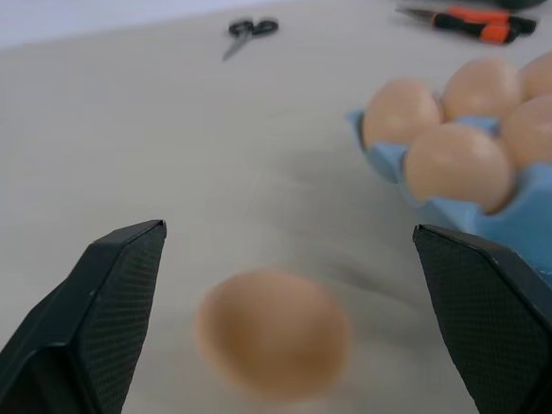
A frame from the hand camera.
which one closer to camera, point (x=66, y=302) or point (x=503, y=231)? Answer: point (x=66, y=302)
Say which is more distant from the camera: point (x=412, y=131) or point (x=467, y=186). Answer: point (x=412, y=131)
distance from camera to point (x=502, y=82)? I need it in centimetres. Answer: 18.8
Find the difference in distance from the camera, point (x=507, y=48) versus point (x=114, y=386). I need it in centimetres. Answer: 30.7
